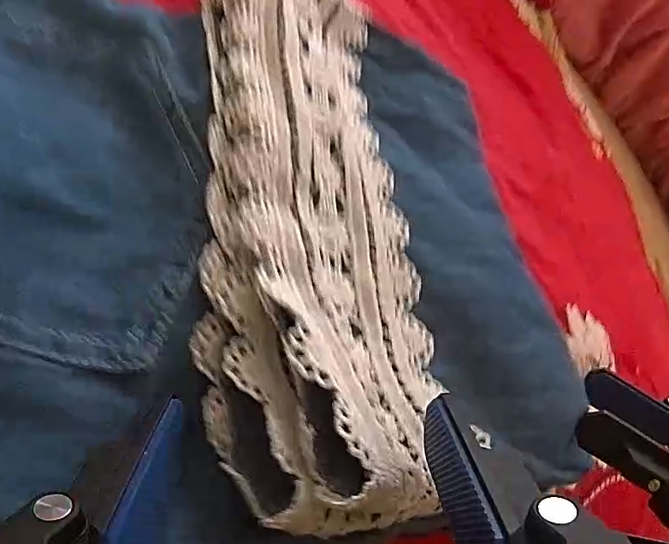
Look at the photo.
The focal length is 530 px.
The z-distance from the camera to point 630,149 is 77.1 cm.
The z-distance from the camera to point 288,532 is 11.4 cm.
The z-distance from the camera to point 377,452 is 12.3 cm.
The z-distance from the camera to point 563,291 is 30.9 cm.
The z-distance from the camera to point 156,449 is 8.9 cm.
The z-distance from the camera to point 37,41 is 12.2 cm.
